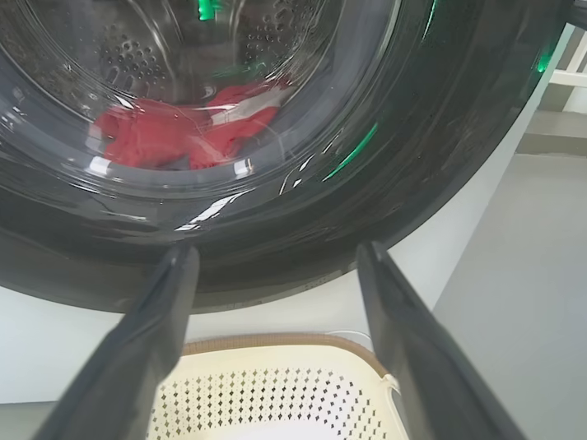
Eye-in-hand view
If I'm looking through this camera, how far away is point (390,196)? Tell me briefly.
Its depth is about 12.0 in.
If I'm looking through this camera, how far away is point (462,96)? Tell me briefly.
Its depth is about 10.6 in.
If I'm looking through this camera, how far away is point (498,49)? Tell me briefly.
Its depth is about 9.9 in.
